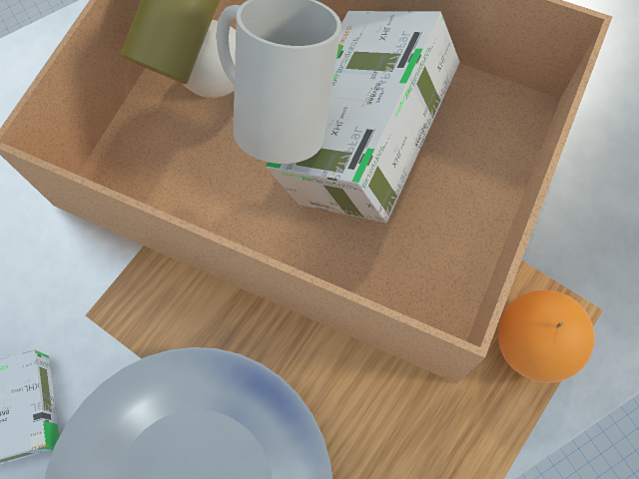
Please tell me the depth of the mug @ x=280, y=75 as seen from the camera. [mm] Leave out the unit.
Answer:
462
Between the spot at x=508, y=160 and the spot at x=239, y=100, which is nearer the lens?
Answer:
spot at x=239, y=100
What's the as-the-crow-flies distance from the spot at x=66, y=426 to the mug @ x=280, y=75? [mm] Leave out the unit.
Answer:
323
